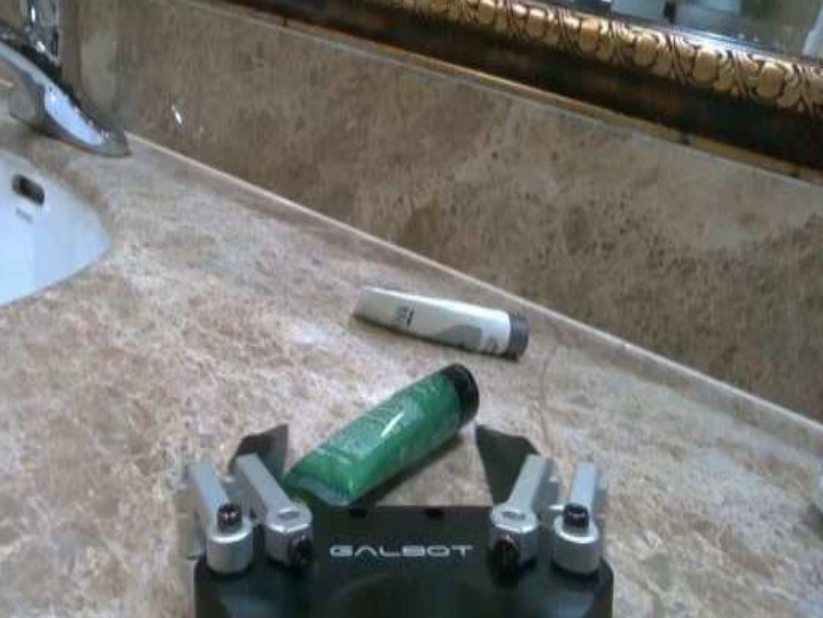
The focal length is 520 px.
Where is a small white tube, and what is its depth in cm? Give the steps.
Position in the image: (440, 320)
Edges: (356, 306), (528, 338)
Span in pixels = sqrt((528 - 356)^2 + (338 - 306)^2) = 175 px
Physical span ≈ 11.5 cm
Distance = focal length * physical span / span in pixels = 520 * 11.5 / 175 = 34.2 cm
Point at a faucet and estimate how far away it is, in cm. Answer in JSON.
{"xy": [24, 40], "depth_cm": 46.8}
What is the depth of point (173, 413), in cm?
22.4
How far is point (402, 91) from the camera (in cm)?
45.4
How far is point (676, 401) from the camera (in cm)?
34.9
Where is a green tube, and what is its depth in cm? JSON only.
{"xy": [385, 434], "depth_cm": 21.4}
